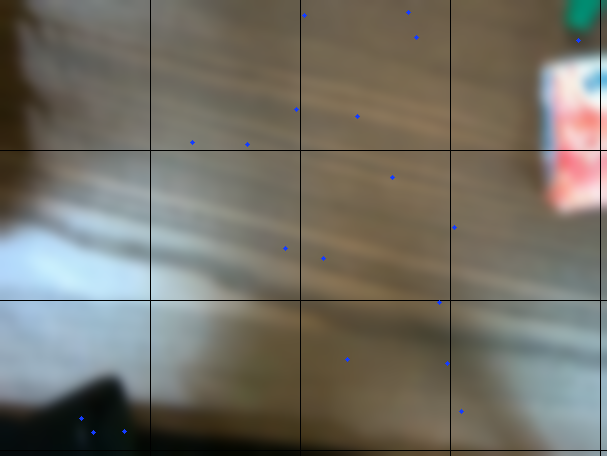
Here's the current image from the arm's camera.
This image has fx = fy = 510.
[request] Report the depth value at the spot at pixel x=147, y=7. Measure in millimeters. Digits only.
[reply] 245
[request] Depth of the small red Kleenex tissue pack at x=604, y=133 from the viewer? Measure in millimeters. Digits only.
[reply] 224
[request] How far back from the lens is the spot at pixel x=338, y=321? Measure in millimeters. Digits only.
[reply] 295
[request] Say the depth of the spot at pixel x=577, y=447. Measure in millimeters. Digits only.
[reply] 320
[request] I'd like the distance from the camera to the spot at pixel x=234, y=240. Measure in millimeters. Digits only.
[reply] 281
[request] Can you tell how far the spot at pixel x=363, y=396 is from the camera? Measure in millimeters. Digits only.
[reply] 311
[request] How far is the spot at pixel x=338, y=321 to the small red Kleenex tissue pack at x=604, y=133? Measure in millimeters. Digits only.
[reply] 172
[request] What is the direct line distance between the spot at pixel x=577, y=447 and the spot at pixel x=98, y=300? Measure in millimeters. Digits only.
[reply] 313
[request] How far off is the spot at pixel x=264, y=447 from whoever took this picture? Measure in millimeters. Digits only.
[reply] 324
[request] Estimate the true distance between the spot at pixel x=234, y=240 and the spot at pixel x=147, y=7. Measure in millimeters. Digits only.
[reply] 119
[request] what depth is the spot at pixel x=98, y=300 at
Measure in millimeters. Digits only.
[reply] 295
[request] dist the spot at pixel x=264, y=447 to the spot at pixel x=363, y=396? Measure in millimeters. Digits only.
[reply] 70
